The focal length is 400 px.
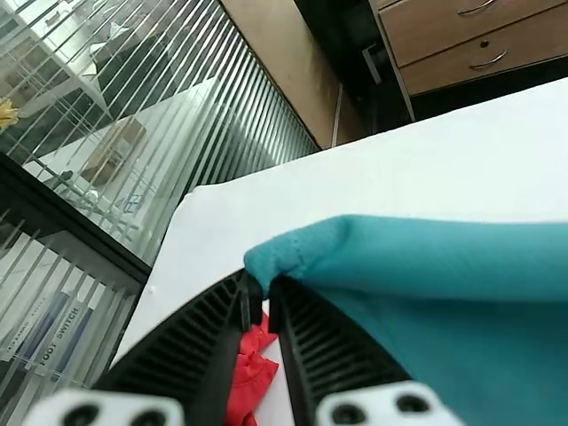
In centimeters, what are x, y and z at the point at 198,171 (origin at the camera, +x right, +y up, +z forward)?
(-21.6, 10.3, 100.4)

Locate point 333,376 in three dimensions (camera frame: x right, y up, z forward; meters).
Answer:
(0.010, -0.035, 0.085)

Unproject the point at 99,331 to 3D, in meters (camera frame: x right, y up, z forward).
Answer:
(-0.302, -0.194, 0.658)

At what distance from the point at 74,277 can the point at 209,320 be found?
0.652 metres

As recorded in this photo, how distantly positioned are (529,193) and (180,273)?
477 mm

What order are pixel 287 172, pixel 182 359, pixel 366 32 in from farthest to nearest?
pixel 366 32, pixel 287 172, pixel 182 359

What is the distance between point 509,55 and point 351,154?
906 mm

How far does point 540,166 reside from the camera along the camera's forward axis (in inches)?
17.23

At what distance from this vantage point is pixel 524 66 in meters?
1.210

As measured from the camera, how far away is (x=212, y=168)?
1.056 m

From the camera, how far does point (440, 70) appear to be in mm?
1358

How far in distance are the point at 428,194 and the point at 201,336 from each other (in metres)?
0.439

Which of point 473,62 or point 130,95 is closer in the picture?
point 130,95

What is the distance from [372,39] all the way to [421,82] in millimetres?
359

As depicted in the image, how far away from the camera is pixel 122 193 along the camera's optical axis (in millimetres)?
797

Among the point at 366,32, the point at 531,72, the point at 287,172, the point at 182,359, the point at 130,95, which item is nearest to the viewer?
the point at 182,359

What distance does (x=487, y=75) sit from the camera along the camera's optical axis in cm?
129.5

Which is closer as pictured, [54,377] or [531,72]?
[54,377]

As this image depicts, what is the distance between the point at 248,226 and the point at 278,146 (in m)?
0.804

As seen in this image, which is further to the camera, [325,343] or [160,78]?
[160,78]

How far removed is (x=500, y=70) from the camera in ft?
4.108

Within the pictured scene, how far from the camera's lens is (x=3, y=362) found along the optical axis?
56.1cm

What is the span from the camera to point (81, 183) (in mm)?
727
